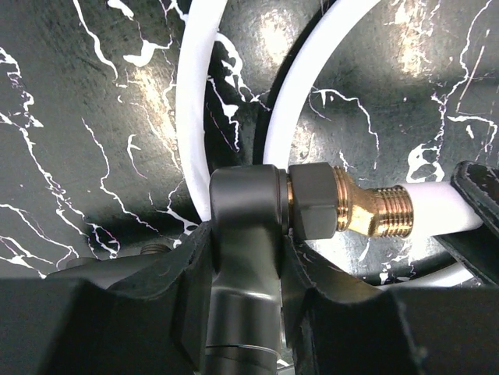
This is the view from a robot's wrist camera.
Lengthwise, the grey nut at (313, 180) comes in at around 2.7 cm.
The range from the camera to the grey nut at (313, 180) is 10.7 cm.
Width-wise, the grey nut at (313, 180) comes in at 1.5 cm.
The estimated distance from the bent brass threaded fitting at (375, 212) to the grey nut at (313, 180) is 2.8 cm.
